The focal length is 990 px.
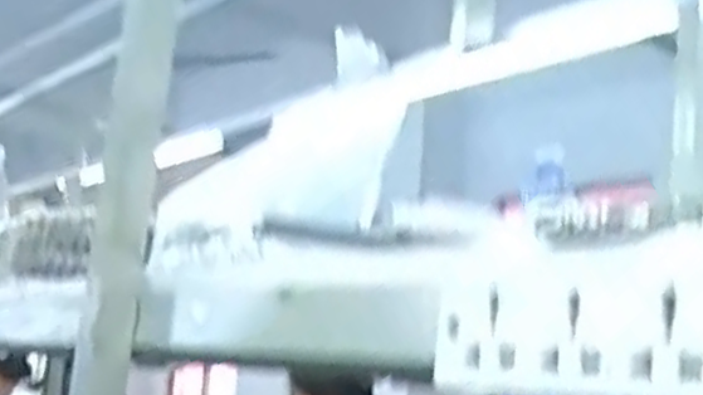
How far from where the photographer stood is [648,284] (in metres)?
0.337

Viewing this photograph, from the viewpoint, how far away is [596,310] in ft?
1.156

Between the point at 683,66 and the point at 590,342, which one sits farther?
the point at 683,66

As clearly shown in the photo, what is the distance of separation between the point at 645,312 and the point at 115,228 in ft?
1.705

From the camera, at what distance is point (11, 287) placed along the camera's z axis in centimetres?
102.4

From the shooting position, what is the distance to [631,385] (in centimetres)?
33.4

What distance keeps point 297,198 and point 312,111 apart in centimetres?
10.4

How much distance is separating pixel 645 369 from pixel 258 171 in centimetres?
62.9

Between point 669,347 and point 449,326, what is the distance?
4.30 inches

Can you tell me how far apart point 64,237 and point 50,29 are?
1.080 metres

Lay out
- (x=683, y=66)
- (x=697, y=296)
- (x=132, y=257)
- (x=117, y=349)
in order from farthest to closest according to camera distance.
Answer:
(x=683, y=66)
(x=132, y=257)
(x=117, y=349)
(x=697, y=296)

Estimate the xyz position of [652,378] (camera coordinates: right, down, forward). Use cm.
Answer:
(10.2, 6.1, 32.7)

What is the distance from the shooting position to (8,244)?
108.7 cm

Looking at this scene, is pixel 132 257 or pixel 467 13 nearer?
pixel 132 257

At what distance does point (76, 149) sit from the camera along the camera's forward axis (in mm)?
2468

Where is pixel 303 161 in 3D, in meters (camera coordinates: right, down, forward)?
(-0.045, -0.034, 0.939)

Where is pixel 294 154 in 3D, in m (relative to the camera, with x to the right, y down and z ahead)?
(-0.052, -0.040, 0.923)

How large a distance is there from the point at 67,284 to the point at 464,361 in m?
0.651

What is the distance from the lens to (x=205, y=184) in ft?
2.972

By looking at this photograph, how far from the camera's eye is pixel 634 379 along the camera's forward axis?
0.334 metres

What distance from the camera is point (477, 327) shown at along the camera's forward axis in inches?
15.89

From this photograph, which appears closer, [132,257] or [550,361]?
[550,361]

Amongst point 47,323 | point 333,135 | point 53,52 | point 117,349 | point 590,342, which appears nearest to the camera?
point 590,342
